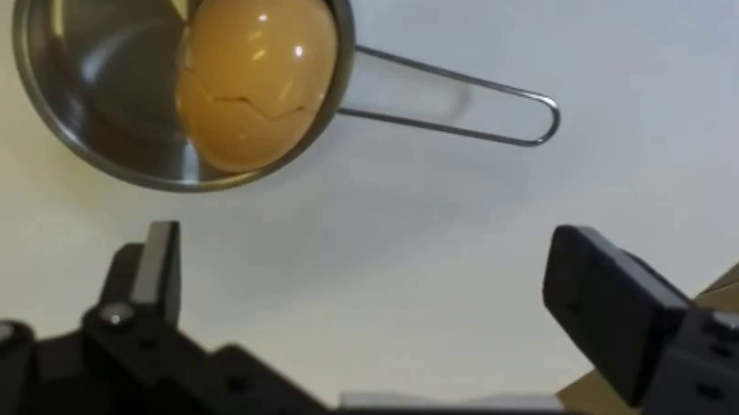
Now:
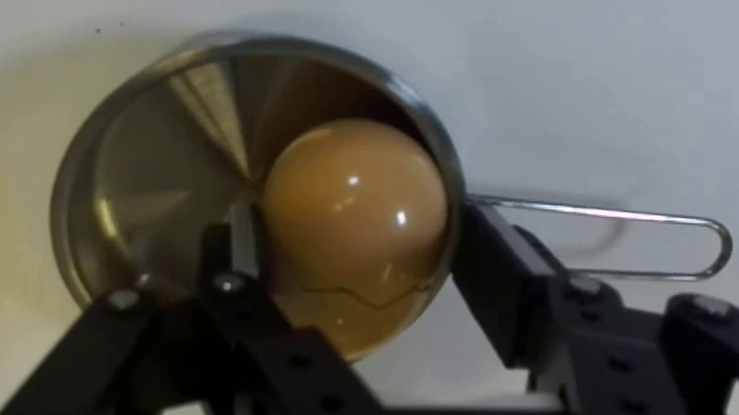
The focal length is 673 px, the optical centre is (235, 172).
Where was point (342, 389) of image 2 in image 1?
on the gripper
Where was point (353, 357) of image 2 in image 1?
[241, 175]
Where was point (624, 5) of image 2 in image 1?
out of view
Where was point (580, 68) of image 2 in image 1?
out of view
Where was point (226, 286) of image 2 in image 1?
on the gripper
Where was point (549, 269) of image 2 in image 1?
on the gripper
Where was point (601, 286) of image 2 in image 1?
on the gripper
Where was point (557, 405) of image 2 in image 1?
on the gripper
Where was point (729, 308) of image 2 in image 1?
on the gripper
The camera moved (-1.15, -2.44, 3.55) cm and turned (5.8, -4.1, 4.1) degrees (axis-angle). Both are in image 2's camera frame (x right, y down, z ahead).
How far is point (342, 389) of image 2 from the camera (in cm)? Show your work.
Same point in image 1: it moves with the camera, so can't triangulate
Depth by eye: about 9.1 cm
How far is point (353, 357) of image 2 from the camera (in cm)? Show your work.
Same point in image 1: (241, 175)
Lens distortion: small
Corrected for the turn = (241, 175) rotated by (-5.8, 4.1, -4.1) degrees = (292, 241)
Shift in y = 241 - 357 = -116 px
Pixels from centre = 241 - 172 = 69 px
Depth = (focal length * move down - pixels from centre * move ahead) / shift = (673 * (-2.44) - 69 * 3.55) / (-116) = (-1642.12 - 244.95) / (-116) = -1887.07 / (-116) = 16.3 cm
